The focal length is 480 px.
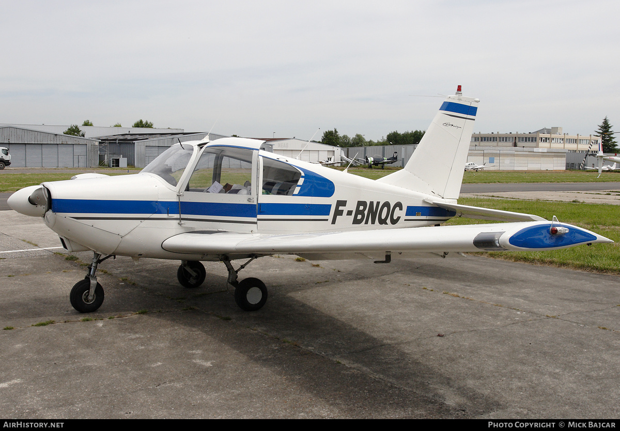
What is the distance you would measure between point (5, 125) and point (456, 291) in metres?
67.3

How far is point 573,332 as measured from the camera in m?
5.32

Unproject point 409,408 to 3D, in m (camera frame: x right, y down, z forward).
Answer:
(0.75, 1.45, 3.62)

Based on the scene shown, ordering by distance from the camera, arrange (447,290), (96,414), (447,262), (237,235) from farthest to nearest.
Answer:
(447,262), (447,290), (237,235), (96,414)

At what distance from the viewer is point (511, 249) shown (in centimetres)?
342

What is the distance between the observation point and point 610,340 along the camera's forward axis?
16.6 ft

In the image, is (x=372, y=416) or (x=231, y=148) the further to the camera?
(x=231, y=148)

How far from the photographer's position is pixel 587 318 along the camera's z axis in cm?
578

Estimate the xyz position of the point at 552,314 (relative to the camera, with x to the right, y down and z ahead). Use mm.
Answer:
(3000, 1224, 5945)

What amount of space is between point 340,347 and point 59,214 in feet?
11.1

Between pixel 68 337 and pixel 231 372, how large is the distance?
1.97 m

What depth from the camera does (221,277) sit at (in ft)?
25.7

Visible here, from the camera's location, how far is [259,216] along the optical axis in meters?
6.17

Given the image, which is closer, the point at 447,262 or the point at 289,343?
the point at 289,343

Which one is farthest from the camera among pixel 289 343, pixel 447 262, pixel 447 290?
pixel 447 262

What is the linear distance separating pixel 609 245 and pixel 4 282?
37.5ft

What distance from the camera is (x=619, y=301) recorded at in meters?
6.48

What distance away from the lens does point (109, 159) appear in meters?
64.8

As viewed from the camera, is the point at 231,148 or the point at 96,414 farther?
the point at 231,148

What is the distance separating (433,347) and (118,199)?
383 cm

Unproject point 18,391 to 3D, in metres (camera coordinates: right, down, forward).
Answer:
(-2.28, 1.37, 3.75)

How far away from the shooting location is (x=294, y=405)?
3613 millimetres

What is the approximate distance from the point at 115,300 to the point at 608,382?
220 inches
